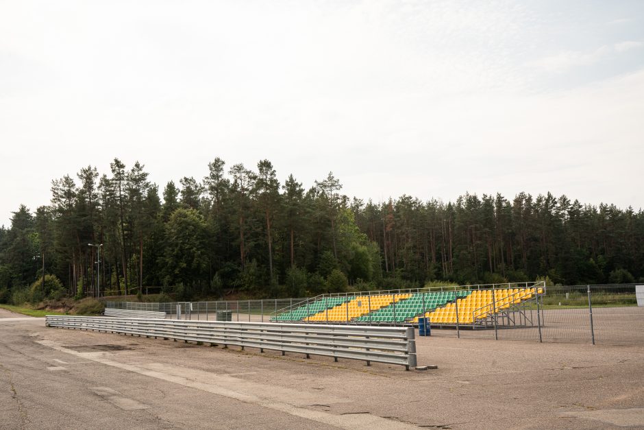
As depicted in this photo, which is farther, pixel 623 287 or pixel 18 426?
pixel 623 287

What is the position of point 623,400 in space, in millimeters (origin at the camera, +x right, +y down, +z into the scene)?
(4952, 3035, 8672)

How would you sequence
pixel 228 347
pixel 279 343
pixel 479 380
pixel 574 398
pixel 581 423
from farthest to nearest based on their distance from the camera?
pixel 228 347 > pixel 279 343 > pixel 479 380 > pixel 574 398 > pixel 581 423

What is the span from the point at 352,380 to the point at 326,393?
165cm

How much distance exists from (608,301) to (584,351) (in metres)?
8.14

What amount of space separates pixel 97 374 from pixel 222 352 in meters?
5.50

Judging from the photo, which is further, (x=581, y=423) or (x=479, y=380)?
(x=479, y=380)

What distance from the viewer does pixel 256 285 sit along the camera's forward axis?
7731 cm

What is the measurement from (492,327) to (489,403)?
62.2 feet

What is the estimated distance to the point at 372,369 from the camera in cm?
1338

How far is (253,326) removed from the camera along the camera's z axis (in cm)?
1825

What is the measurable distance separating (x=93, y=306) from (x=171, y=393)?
187 feet

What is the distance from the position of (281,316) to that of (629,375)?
30.9 metres

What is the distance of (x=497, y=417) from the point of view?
7789 millimetres

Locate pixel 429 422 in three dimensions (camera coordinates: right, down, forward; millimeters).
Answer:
(1578, 3025, 7727)

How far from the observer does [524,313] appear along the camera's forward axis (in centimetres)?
2634

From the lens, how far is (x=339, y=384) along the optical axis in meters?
11.4

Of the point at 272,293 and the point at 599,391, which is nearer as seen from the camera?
the point at 599,391

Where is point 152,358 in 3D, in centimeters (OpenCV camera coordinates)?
(-556, 470, 1734)

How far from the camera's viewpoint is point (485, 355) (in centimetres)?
1583

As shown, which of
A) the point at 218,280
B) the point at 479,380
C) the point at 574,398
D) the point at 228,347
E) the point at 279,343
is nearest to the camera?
the point at 574,398

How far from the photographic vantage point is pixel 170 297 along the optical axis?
244ft

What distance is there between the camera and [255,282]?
3036 inches
